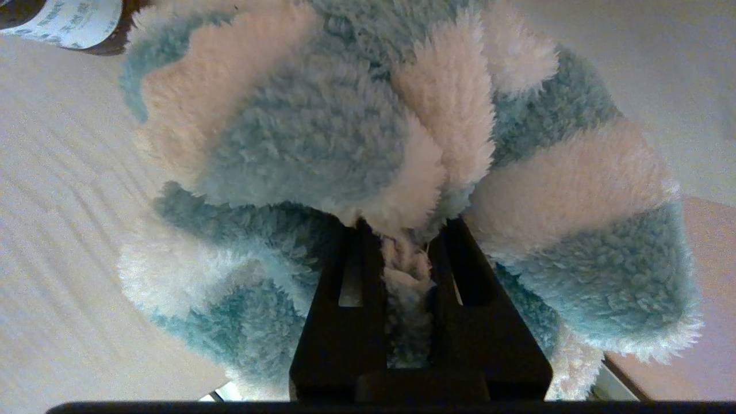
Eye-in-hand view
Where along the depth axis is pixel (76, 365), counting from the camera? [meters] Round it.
About 0.34 meters
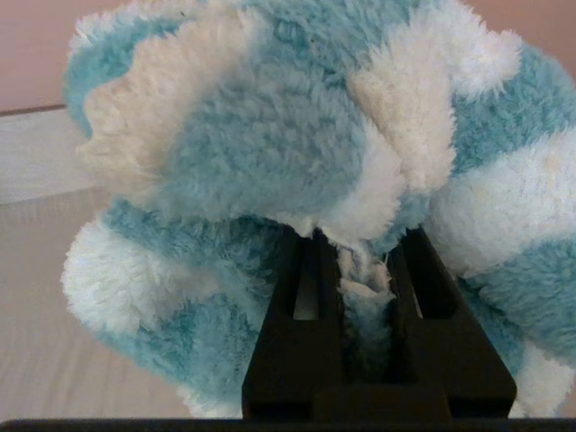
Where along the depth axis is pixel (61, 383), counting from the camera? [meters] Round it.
About 0.44 meters
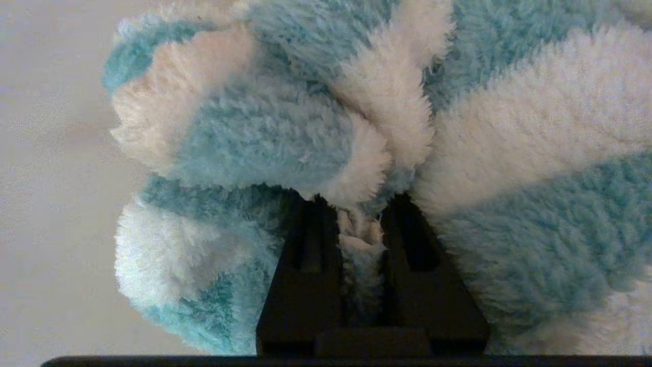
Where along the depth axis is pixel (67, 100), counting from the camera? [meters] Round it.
About 0.13 meters
